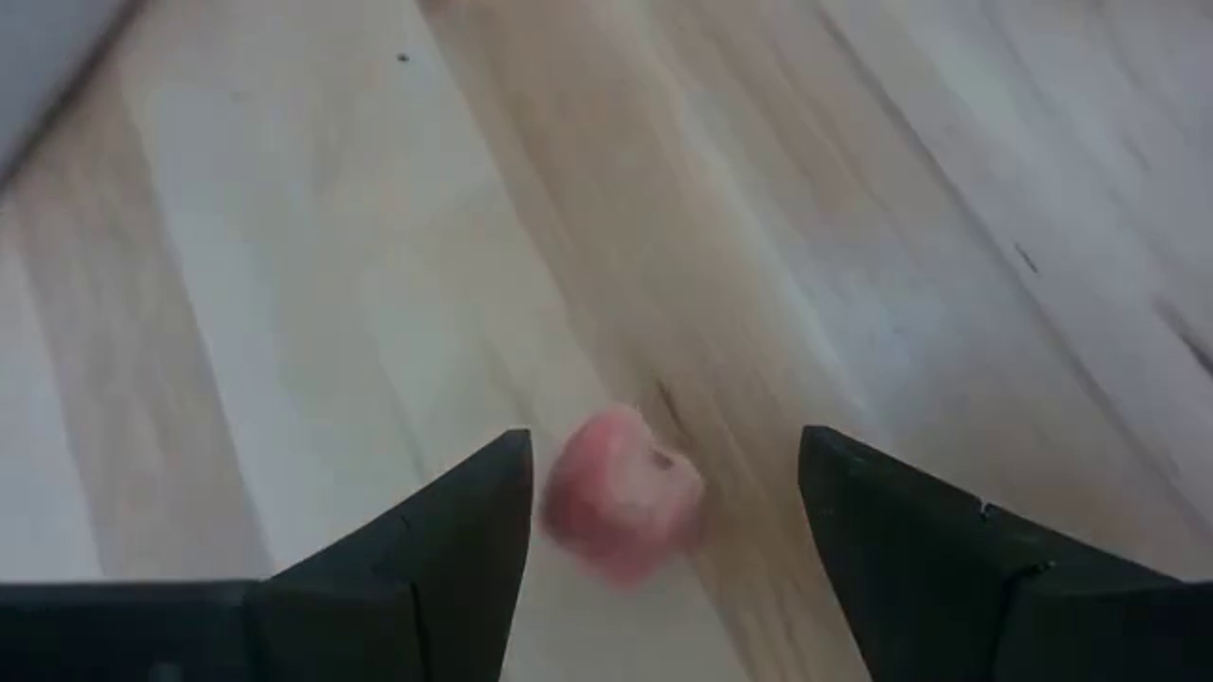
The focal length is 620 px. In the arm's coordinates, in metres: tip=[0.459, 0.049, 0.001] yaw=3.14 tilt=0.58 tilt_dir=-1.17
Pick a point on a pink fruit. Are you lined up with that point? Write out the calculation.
Pink fruit: at (620, 497)
Going straight down, the gripper lands at: (669, 448)
Error right in the picture ≈ -0.007 m
Error up in the picture ≈ -0.008 m
Picture right, in the arm's axes = (cos(yaw), sin(yaw)) = (cos(3.14), sin(3.14)) = (-1.000, 0.002)
Picture up, in the arm's axes = (-sin(yaw), cos(yaw)) = (-0.002, -1.000)
Move = error right × picture right + error up × picture up = -0.007 × (-1.000, 0.002) + (-0.008) × (-0.002, -1.000) = (0.007, 0.008) m
New position = tip + move = (0.459, 0.049) + (0.007, 0.008) = (0.466, 0.057) m
Distance to move = √(0.007² + 0.008²) = 0.011 m
Lined up (within 0.02 m)? 0.011 < 0.02, so yes
